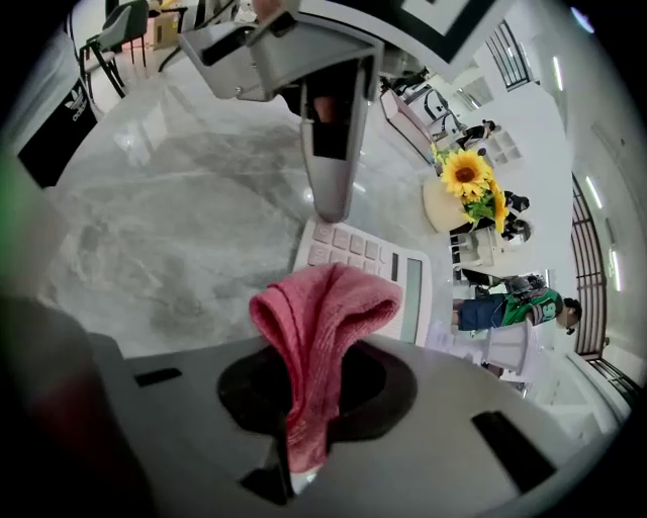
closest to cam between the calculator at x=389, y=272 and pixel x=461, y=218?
the calculator at x=389, y=272
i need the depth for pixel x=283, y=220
about 12.6 centimeters
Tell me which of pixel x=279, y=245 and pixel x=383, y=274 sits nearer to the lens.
pixel x=279, y=245
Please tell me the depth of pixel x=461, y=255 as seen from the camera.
about 224.4 centimeters
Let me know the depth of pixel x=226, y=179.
about 10.6 centimeters
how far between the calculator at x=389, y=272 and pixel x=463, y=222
about 25.9 centimeters
